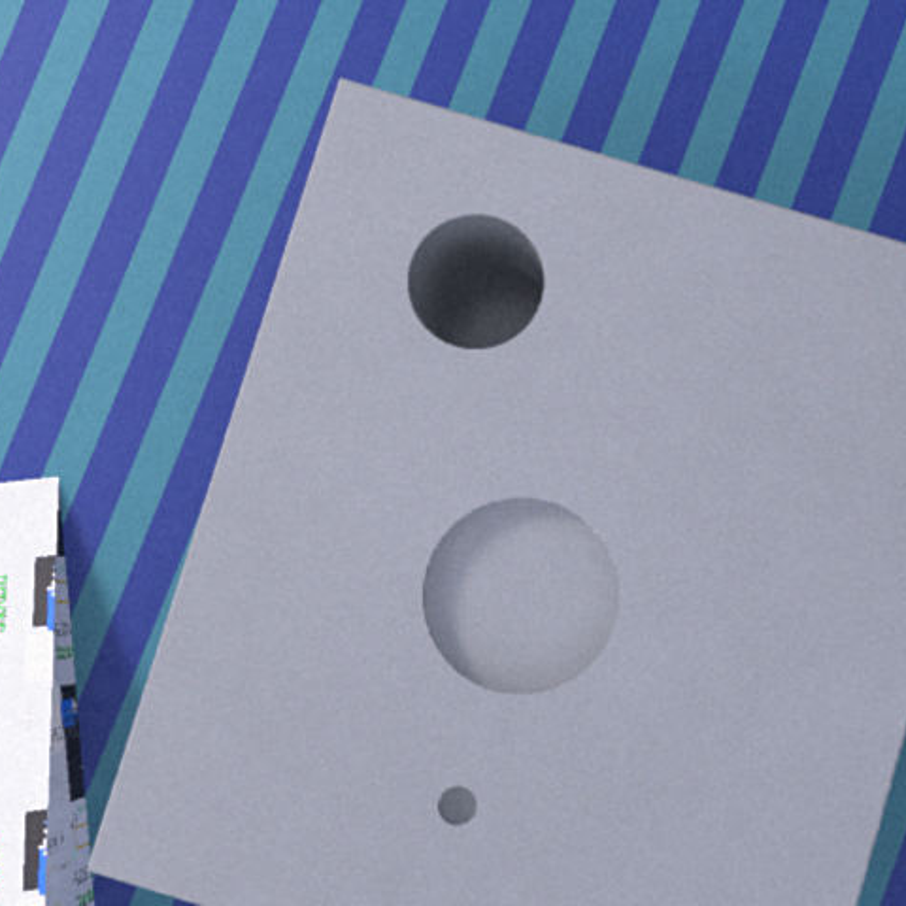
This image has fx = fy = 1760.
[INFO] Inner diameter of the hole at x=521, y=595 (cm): 3.5
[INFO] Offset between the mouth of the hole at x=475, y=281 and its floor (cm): 4.7
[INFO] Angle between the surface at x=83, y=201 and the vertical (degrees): 90
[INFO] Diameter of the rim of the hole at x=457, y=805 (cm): 0.7
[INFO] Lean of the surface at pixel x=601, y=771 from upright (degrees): 90
